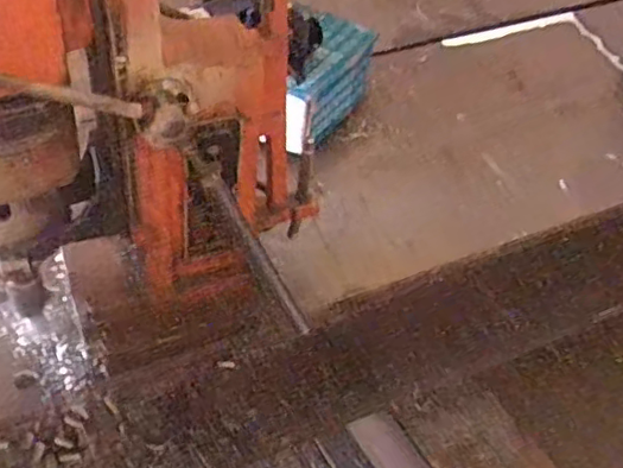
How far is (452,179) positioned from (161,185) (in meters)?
0.561

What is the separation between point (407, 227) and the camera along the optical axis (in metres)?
1.039

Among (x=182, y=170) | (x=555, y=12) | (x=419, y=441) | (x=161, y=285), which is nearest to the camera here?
(x=182, y=170)

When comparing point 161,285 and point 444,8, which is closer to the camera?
point 161,285

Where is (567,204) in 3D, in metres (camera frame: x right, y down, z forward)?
(0.385, -0.043, 1.108)

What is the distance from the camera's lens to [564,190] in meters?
1.121

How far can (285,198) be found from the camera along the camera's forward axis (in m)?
0.841

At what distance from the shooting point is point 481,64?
1361mm

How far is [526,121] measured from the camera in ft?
4.110

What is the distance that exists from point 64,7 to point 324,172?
547 mm

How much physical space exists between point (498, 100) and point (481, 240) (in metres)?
0.361

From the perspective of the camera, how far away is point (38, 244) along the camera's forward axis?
2.261 feet

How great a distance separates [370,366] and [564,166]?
0.457 m

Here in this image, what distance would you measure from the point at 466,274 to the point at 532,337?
0.133 meters

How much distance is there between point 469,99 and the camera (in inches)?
49.41

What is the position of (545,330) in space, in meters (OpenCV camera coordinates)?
(0.333, 0.140, 1.039)

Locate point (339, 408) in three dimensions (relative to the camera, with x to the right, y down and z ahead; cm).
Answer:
(5.0, 31.6, 126.4)

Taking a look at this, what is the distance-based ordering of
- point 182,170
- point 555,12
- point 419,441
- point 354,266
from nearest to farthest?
point 182,170 → point 354,266 → point 419,441 → point 555,12

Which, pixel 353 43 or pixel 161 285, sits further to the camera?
pixel 353 43

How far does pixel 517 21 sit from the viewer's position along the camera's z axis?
142.2 centimetres

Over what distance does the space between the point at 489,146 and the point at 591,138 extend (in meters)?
0.202

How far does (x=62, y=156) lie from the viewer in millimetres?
632
